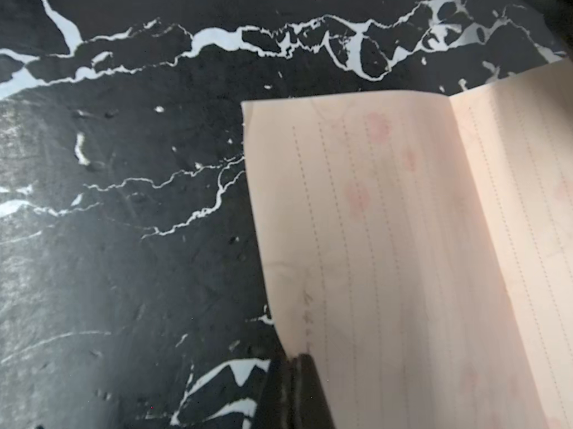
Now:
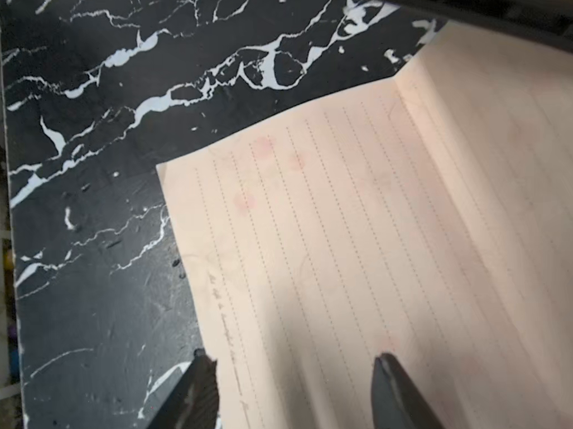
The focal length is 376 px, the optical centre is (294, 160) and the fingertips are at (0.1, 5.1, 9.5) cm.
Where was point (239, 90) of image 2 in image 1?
[322, 61]
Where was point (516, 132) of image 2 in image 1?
[562, 187]
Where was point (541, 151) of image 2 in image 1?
out of view
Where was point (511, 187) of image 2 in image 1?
[548, 231]
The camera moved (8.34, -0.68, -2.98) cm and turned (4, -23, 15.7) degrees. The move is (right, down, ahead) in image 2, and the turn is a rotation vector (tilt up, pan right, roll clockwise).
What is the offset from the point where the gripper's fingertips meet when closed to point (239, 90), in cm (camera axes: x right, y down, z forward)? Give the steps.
Match in image 1: (322, 61)
Lens distortion: small
Corrected for the turn = (322, 61) rotated by (-4, 23, -15.7) degrees = (455, 54)
Disparity in x = 455 - 239 = 216 px
Pixels from centre = 455 - 294 = 161 px
Depth = (focal length * move right - pixels from centre * move ahead) / disparity = (376 * 8.34 - 161 * (-2.98)) / 216 = (3135.84 - (-479.78)) / 216 = 3615.62 / 216 = 16.7 cm
Right of the camera: about -2.5 cm
Down from the camera: about -2.9 cm
Offset = (right, down, depth) - fingertips = (-2.5, -2.9, 16.7) - (0.1, 5.1, 9.5) = (-2.6, -8.0, 7.2) cm
Would the fingertips close on that exact spot? no
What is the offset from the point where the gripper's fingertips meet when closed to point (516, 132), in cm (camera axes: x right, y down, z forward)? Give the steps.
Match in image 1: (562, 187)
Lens distortion: small
Corrected for the turn = (562, 187) rotated by (-4, 23, -15.7) degrees = (905, 93)
Disparity in x = 905 - 516 = 389 px
Pixels from centre = 905 - 294 = 611 px
Depth = (focal length * move right - pixels from centre * move ahead) / disparity = (376 * 8.34 - 611 * (-2.98)) / 389 = (3135.84 - (-1820.78)) / 389 = 4956.62 / 389 = 12.7 cm
Right of the camera = (x - centre x) * depth / focal length = (516 - 294) * 12.7 / 376 = 7.5 cm
Down from the camera = (y - centre y) * depth / focal length = (132 - 160) * 12.7 / 376 = -0.9 cm
Offset = (right, down, depth) - fingertips = (7.5, -0.9, 12.7) - (0.1, 5.1, 9.5) = (7.4, -6.0, 3.2) cm
Would the fingertips close on that exact spot? no
